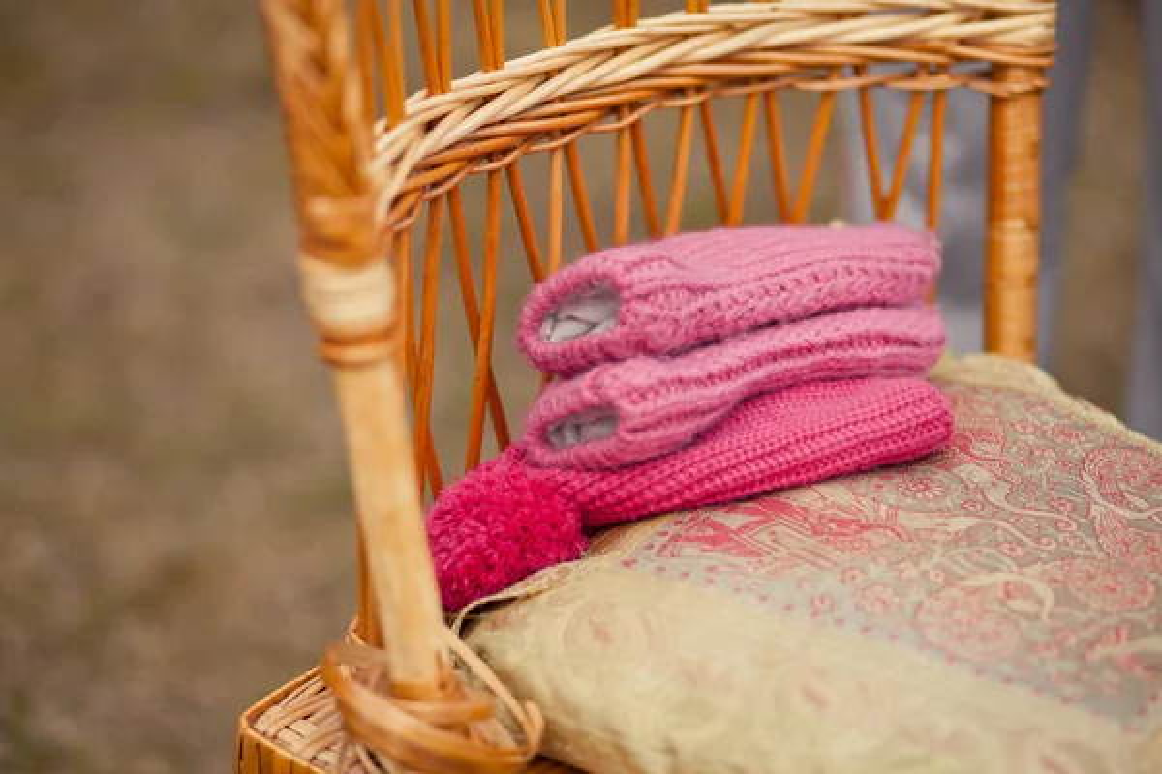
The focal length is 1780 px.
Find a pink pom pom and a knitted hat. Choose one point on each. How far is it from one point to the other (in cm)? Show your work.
Pink pom pom: at (498, 531), depth ~ 89.3 cm
Knitted hat: at (702, 473), depth ~ 91.3 cm
Offset in the image plane ~ 10.7 cm
Depth offset = 91.3 - 89.3 = 2.0 cm
Distance = sqrt(offset in the image plane**2 + depth offset**2) = sqrt(10.7**2 + 2.0**2) = 10.9 cm
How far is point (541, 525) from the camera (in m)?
0.902
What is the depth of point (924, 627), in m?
0.836
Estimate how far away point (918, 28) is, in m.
1.074
